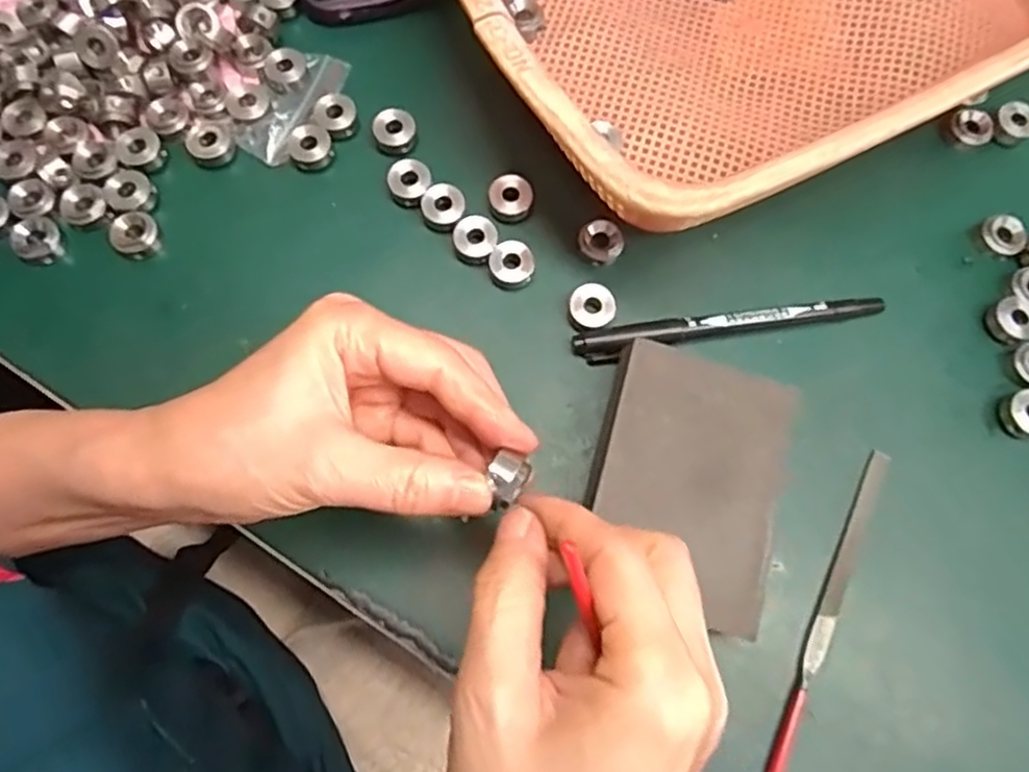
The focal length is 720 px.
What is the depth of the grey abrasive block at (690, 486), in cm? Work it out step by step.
Edges: (753, 374), (709, 630)
Physical span across the line of sight ≈ 10.1 cm
Span in pixels = √((753 − 709)² + (630 − 374)²) = 260 px
Distance from the camera = focal length × physical span ÷ span in pixels = 720 × 10.1 ÷ 260 = 28.0 cm
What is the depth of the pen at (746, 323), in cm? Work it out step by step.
Edges: (573, 351), (881, 297)
Physical span across the line of sight ≈ 13.7 cm
Span in pixels = √((881 − 573)² + (351 − 297)²) = 313 px
Distance from the camera = focal length × physical span ÷ span in pixels = 720 × 13.7 ÷ 313 = 31.5 cm
